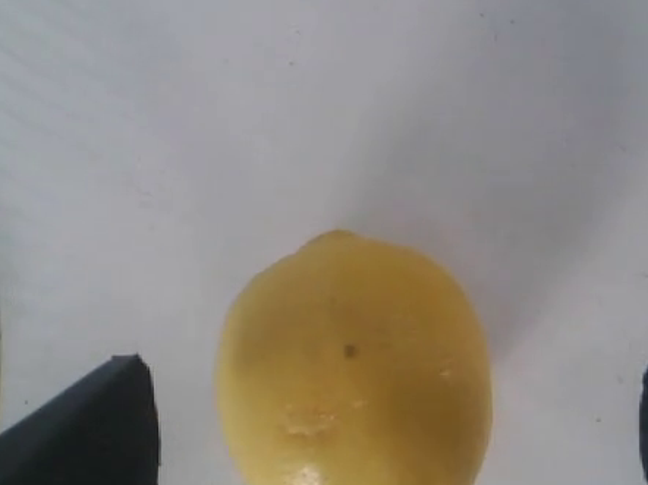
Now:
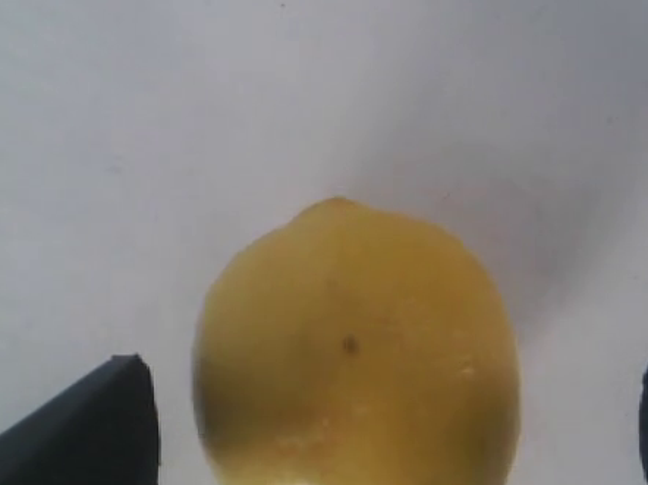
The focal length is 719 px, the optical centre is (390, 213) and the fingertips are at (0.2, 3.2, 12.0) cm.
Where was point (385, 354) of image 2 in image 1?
[379, 358]
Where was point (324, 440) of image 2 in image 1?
[328, 429]
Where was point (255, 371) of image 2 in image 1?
[269, 374]
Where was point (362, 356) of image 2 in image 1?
[360, 361]
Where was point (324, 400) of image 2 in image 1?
[327, 397]
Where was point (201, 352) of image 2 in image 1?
[221, 360]
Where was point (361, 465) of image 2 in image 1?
[358, 450]
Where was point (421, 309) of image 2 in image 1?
[408, 322]
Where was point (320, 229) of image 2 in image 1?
[324, 256]
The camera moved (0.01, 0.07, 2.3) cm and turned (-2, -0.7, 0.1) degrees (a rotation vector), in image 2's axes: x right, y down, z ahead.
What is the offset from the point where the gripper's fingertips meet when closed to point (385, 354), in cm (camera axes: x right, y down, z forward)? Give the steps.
In image 1: (379, 358)
Lens distortion: small
Without the rotation = (379, 358) rotated by (2, 0.7, -0.1) degrees = (388, 332)
Parallax in y = 332 - 354 = -22 px
Pixels from centre = 332 - 213 = 119 px
Depth = (focal length * move down - pixels from centre * move ahead) / parallax = (719 * 0.07 - 119 * 2.3) / (-22) = (50.33 - 273.7) / (-22) = -223.37 / (-22) = 10.2 cm
Right of the camera = (x - centre x) * depth / focal length = (385 - 390) * 10.2 / 719 = -0.1 cm
Down from the camera = (y - centre y) * depth / focal length = (354 - 213) * 10.2 / 719 = 2.0 cm
Offset = (right, down, depth) - fingertips = (-0.1, 2.0, 10.2) - (0.2, 3.2, 12.0) = (-0.3, -1.2, -1.8) cm
Between the fingers? maybe
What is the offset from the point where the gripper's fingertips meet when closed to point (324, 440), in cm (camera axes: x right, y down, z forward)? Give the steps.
In image 1: (328, 429)
Lens distortion: small
Without the rotation = (328, 429) rotated by (2, 0.7, -0.1) degrees = (338, 402)
Parallax in y = 402 - 440 = -38 px
Pixels from centre = 402 - 213 = 189 px
Depth = (focal length * move down - pixels from centre * move ahead) / parallax = (719 * 0.07 - 189 * 2.3) / (-38) = (50.33 - 434.7) / (-38) = -384.37 / (-38) = 10.1 cm
Right of the camera = (x - centre x) * depth / focal length = (324 - 390) * 10.1 / 719 = -0.9 cm
Down from the camera = (y - centre y) * depth / focal length = (440 - 213) * 10.1 / 719 = 3.2 cm
Offset = (right, down, depth) - fingertips = (-0.9, 3.2, 10.1) - (0.2, 3.2, 12.0) = (-1.1, 0.0, -1.9) cm
Between the fingers? yes
